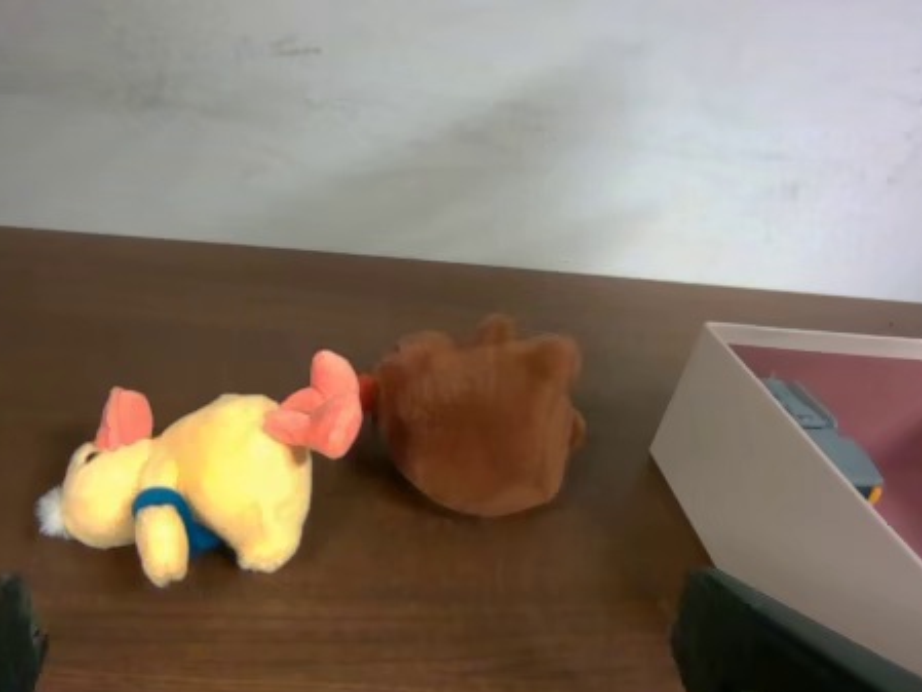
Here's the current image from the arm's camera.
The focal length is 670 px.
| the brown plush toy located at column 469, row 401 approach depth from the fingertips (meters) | 0.218 |
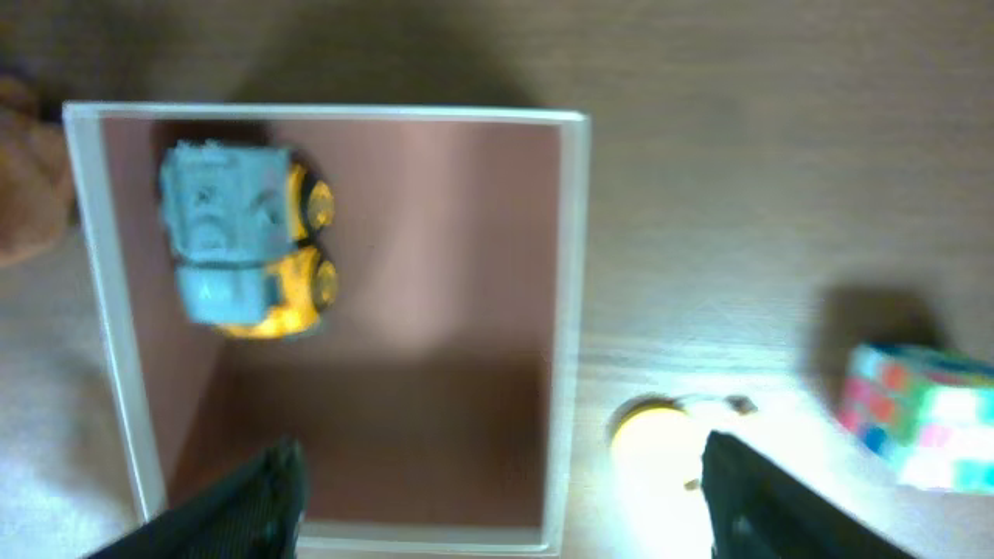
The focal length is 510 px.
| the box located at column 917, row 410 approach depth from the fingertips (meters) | 0.132 |
